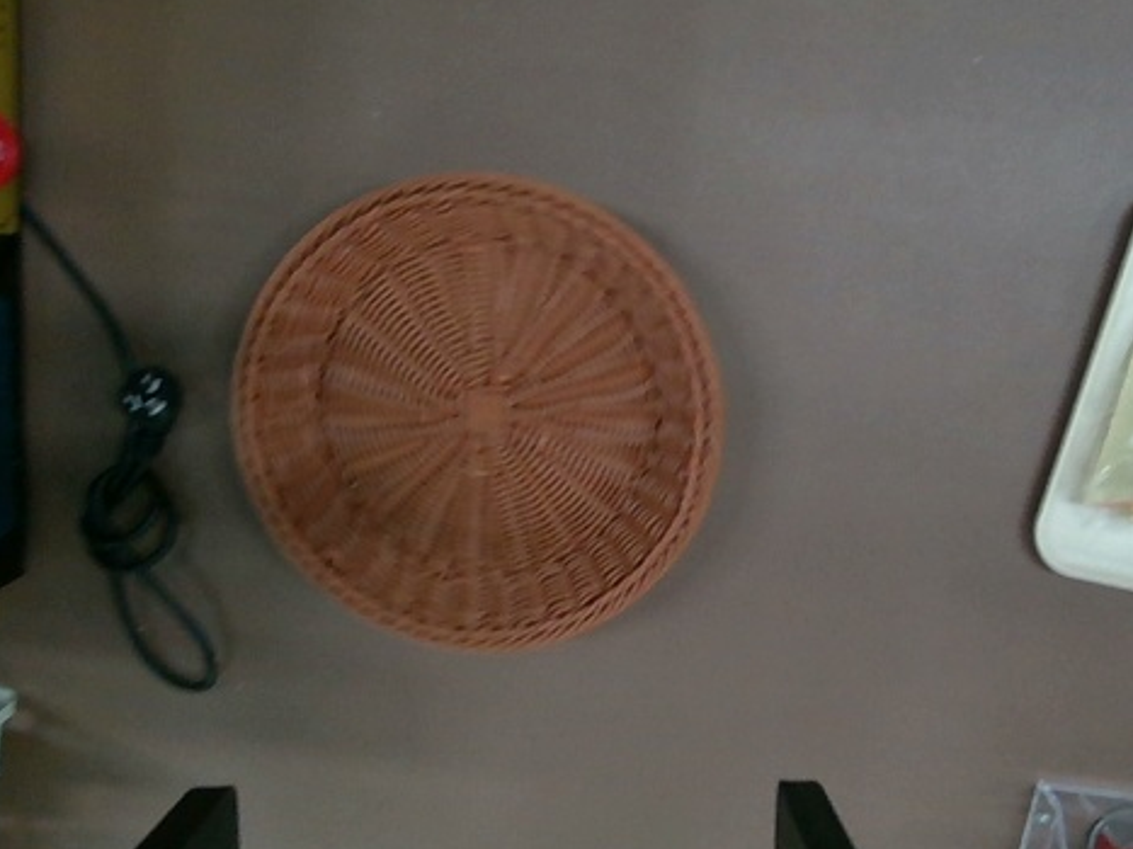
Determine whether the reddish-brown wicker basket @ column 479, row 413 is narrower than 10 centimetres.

no

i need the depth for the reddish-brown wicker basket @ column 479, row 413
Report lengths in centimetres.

About 60.5 centimetres from the camera.

